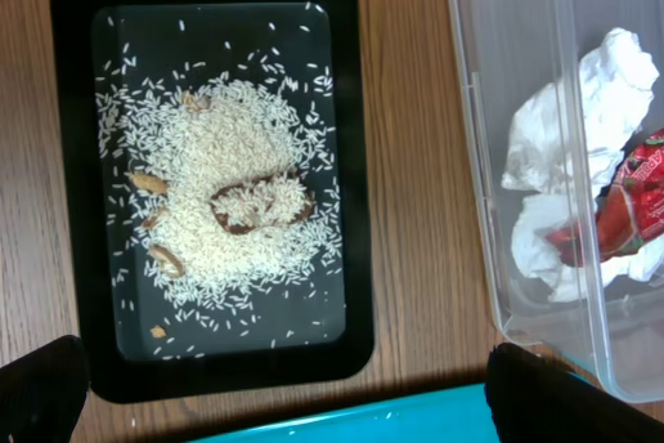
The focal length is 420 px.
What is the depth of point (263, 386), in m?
0.304
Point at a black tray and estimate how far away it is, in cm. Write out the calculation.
Position in the image: (323, 354)
Edges: (67, 192), (364, 174)
Size in the image = sqrt((364 - 67)**2 + (192 - 174)**2) = 298 px
Actual size ~ 20.9 cm
Distance = focal length * actual size / size in the image = 420 * 20.9 / 298 = 29.5 cm
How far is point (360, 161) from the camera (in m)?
0.310
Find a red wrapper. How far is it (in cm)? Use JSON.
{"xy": [653, 200], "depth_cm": 30.2}
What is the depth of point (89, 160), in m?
0.284
